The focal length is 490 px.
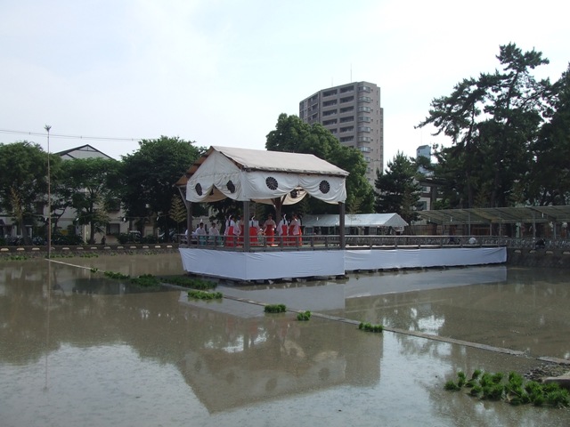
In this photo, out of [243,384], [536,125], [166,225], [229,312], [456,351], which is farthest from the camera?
[166,225]

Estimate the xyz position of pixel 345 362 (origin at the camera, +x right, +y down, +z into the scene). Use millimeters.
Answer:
(942, 2337, 7648)

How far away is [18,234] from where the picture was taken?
2048 inches

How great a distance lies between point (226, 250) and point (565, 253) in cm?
2063

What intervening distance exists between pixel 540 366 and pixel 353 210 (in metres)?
35.8

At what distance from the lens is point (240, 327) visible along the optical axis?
33.7ft

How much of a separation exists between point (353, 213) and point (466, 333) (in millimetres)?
32939

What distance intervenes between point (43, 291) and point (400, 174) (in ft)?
129

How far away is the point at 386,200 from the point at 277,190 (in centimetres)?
3405

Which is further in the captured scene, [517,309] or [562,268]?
[562,268]

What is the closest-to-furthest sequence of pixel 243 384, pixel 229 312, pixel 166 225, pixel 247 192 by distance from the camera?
pixel 243 384 → pixel 229 312 → pixel 247 192 → pixel 166 225

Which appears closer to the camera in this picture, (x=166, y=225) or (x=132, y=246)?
(x=132, y=246)

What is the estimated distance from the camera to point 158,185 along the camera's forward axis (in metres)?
41.2

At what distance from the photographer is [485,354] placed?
8.07 meters

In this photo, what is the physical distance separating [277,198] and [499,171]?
1978 cm

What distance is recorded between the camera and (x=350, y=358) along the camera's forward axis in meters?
7.86

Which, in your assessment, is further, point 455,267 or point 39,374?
point 455,267

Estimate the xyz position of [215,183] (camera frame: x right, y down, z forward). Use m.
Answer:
(-2.68, -1.16, 18.94)

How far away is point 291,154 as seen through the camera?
70.0ft

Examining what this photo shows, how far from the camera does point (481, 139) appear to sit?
35.2 metres

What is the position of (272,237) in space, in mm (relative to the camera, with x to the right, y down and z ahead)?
(-440, 864, 17875)

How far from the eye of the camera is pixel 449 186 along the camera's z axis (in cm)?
4447

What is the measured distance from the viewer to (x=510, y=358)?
780 centimetres
